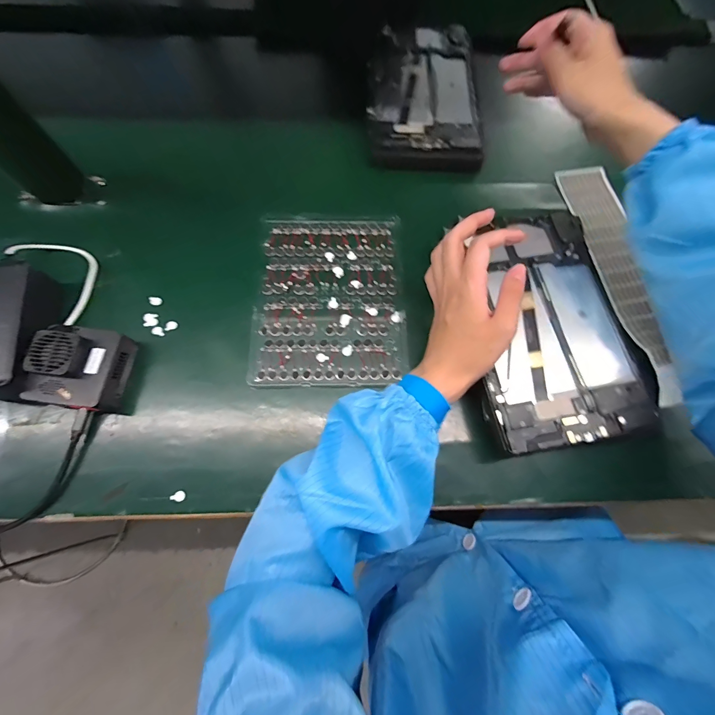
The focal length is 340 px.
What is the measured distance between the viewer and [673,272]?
30.5cm

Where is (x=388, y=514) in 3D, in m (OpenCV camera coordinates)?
(0.024, 0.119, 0.257)

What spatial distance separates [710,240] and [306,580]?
42.2 centimetres

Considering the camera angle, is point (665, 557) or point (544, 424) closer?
point (665, 557)

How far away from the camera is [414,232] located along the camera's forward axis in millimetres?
491

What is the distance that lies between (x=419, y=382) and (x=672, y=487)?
289 mm

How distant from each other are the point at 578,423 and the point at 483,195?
0.316 metres

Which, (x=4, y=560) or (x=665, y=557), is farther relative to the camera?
(x=4, y=560)

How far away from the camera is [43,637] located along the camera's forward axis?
37.27 inches

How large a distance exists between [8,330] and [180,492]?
0.216 metres

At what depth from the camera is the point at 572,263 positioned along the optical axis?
36.2cm

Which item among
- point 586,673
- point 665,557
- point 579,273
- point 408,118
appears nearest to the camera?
point 586,673

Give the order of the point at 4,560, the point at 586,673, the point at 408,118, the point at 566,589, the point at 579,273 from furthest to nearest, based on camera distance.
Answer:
the point at 4,560, the point at 408,118, the point at 579,273, the point at 566,589, the point at 586,673

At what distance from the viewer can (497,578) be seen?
34.0cm

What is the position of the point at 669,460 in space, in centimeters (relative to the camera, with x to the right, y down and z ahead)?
(31.7, 10.4, 34.3)

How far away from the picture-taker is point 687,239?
288mm

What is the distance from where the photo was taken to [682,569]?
0.228 metres

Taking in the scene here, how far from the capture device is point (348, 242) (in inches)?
16.06

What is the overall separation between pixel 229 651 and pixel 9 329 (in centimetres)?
33.3

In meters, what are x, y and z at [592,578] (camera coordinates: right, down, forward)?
(0.186, 0.175, 0.267)

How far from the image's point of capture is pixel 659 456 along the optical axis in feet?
1.123

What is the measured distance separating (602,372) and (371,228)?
0.329 m

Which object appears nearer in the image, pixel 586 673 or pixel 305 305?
pixel 586 673
